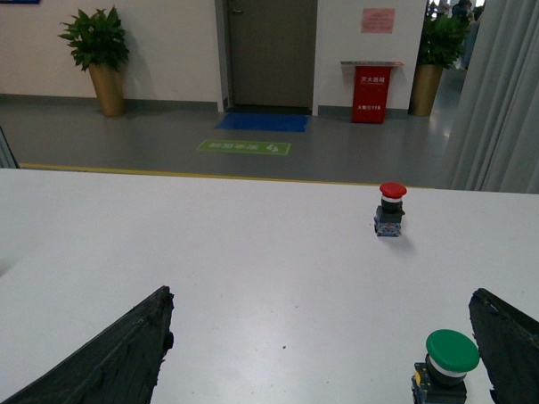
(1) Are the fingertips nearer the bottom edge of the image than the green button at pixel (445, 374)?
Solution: no
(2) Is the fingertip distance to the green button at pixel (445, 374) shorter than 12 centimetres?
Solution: no
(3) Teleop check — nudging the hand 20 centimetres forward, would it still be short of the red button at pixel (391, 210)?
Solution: yes
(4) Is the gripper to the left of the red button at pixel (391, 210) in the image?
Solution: yes
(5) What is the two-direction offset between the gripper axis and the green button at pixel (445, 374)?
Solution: 10.7 centimetres to the right, then 15.5 centimetres down
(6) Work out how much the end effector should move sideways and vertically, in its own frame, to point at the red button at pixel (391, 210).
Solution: 14.0 centimetres to the right, then 17.1 centimetres down
